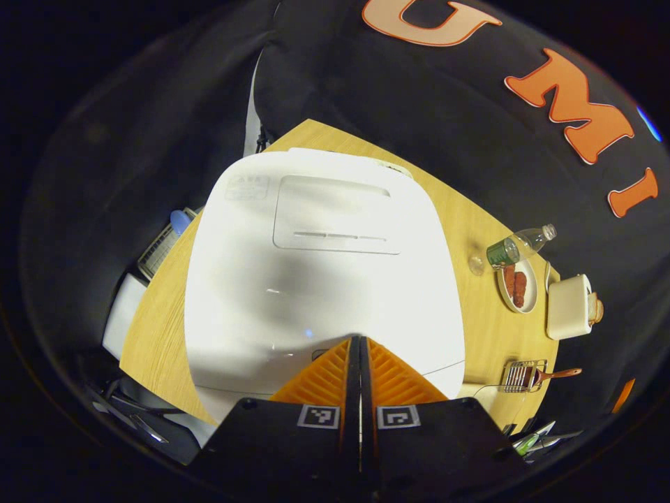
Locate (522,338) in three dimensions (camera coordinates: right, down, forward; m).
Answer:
(0.524, 0.283, 0.419)

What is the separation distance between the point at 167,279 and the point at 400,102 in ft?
2.443

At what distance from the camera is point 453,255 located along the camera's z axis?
481 millimetres

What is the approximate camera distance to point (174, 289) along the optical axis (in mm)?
313

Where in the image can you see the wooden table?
[468, 223]

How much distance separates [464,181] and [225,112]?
36.94 inches

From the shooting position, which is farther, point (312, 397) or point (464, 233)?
point (464, 233)

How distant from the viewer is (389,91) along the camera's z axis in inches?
18.64

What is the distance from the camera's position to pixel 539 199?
0.444m

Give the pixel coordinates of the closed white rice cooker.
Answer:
(322, 272)

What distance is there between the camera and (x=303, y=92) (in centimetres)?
61.0

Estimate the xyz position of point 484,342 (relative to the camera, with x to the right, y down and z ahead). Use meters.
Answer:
(0.340, 0.241, 0.390)

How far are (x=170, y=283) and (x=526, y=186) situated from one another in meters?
0.910

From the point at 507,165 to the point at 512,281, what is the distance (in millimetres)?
376

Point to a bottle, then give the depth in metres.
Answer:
(519, 246), 0.321 metres

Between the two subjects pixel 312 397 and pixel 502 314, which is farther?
pixel 502 314

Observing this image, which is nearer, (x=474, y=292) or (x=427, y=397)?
(x=427, y=397)

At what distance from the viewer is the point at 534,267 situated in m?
0.563

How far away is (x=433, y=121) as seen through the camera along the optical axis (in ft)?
1.585

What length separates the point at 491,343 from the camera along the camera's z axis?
0.393 meters
